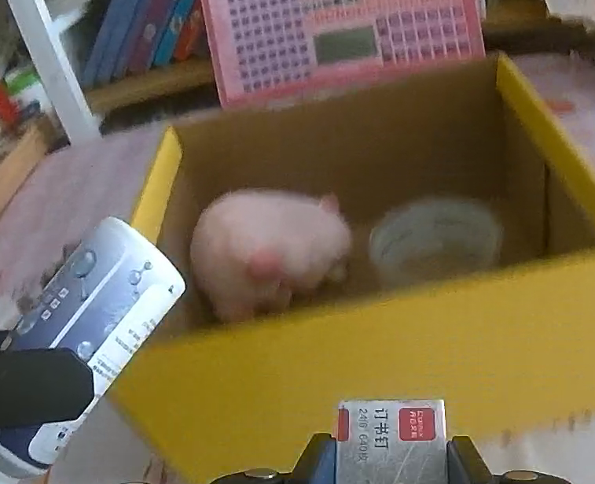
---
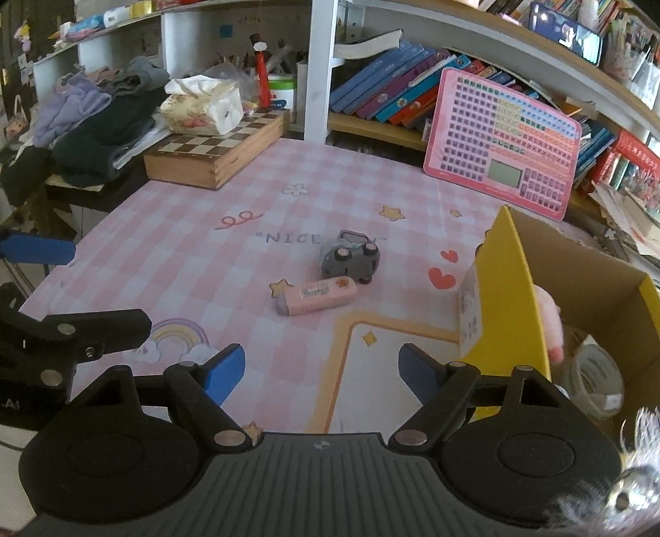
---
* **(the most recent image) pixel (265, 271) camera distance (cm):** 33
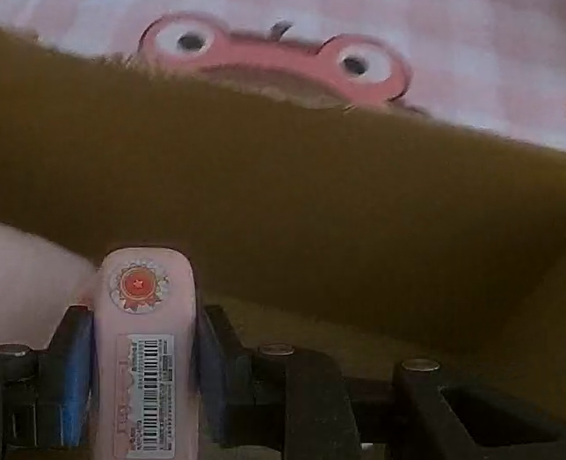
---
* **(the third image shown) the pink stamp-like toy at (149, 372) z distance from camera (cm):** 13
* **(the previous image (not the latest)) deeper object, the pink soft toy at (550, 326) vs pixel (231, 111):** pixel (231, 111)
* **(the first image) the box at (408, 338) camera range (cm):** 24
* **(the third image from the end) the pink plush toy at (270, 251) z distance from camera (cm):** 35
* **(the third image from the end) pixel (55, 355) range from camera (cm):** 14
